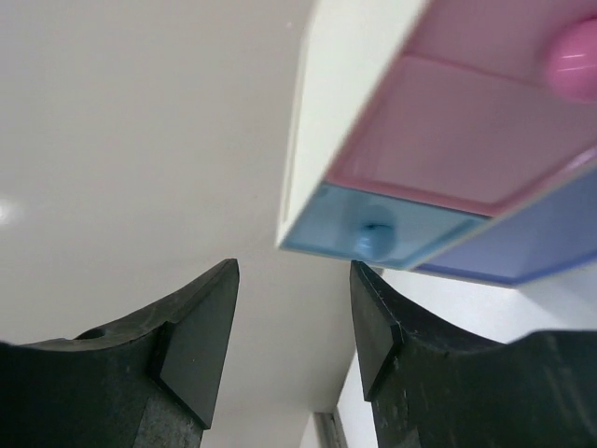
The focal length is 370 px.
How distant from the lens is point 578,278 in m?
0.198

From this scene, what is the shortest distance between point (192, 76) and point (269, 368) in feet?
1.363

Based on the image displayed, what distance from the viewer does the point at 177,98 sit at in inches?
16.36

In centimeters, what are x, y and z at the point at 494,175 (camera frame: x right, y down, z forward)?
(6.3, -1.6, 12.2)

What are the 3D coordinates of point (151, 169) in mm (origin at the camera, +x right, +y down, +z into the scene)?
(-186, -62, 436)

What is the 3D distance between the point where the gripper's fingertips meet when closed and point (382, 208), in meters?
0.044

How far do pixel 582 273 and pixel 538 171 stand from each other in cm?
11.7

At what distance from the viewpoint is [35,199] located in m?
0.425

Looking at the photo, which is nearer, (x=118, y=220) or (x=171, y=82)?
(x=171, y=82)

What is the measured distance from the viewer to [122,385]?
58 mm

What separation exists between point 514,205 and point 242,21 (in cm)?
36.9

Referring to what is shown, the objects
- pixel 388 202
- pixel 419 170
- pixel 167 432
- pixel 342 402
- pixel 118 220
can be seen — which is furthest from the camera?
pixel 342 402

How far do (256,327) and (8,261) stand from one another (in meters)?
0.321

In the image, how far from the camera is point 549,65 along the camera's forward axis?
0.271ft

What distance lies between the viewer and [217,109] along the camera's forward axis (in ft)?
1.394

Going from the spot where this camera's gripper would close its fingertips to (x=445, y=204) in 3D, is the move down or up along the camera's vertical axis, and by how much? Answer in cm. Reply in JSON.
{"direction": "up", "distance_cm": 2.5}

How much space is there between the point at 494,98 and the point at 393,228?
7.8 cm

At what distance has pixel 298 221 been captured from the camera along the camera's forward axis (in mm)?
172

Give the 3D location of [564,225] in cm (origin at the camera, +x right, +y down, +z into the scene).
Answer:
(10.9, 0.2, 15.3)

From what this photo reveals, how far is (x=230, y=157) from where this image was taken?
444mm

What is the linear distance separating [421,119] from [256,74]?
1.165 feet

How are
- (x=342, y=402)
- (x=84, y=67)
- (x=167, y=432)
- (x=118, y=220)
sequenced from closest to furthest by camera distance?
(x=167, y=432), (x=84, y=67), (x=118, y=220), (x=342, y=402)

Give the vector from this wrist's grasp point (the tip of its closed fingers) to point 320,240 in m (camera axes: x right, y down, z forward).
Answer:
(0.013, -0.010, 0.036)

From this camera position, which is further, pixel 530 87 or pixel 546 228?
pixel 546 228

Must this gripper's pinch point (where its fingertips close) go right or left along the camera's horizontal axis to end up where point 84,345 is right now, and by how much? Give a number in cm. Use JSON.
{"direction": "left", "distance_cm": 3.2}

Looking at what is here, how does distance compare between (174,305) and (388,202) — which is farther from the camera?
(388,202)

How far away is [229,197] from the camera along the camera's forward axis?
460 mm
